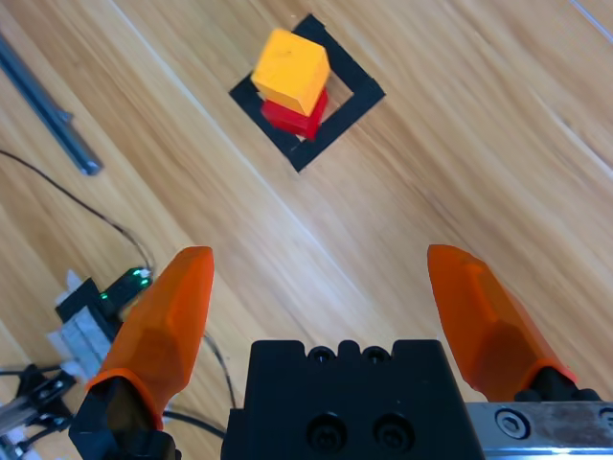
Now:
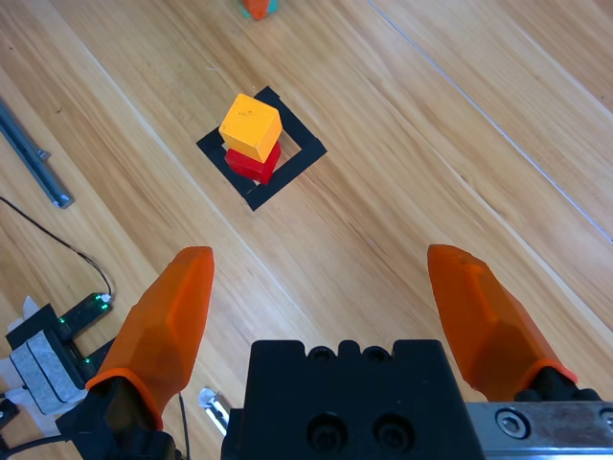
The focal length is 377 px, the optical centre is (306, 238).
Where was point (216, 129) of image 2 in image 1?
[250, 77]
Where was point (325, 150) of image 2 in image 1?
[383, 94]
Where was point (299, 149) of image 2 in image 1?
[350, 93]
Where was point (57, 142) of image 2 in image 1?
[79, 100]
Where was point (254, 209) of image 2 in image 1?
[299, 170]
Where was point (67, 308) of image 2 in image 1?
[108, 282]
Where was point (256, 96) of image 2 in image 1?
[296, 29]
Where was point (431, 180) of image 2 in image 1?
[520, 127]
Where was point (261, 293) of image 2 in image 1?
[310, 268]
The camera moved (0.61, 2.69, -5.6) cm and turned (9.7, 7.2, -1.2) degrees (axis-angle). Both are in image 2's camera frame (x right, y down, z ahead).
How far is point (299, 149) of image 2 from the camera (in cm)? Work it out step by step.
Same point in image 1: (350, 93)
Lens distortion: small
With the camera's turn undone = (350, 93) rotated by (-9.7, -7.2, 1.2) degrees = (304, 164)
Parallax in y = 164 − 149 = 15 px
Pixels from centre = 164 − 238 = -74 px
Depth = (focal length × move down − pixels from centre × move ahead) / parallax = (377 × 2.69 − (-74) × (-5.6)) / 15 = (1014.13 − 414.4) / 15 = 599.73 / 15 = 40.0 cm
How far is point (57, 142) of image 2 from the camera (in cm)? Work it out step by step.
Same point in image 1: (79, 100)
Lens distortion: small
With the camera's turn undone = (79, 100) rotated by (-9.7, -7.2, 1.2) degrees = (25, 155)
Parallax in x = 25 − 57 = -32 px
Pixels from centre = 25 − 306 = -281 px
Depth = (focal length × move right − pixels from centre × move ahead) / parallax = (377 × 0.61 − (-281) × (-5.6)) / (-32) = (229.97 − 1573.6) / (-32) = -1343.63 / (-32) = 42.0 cm
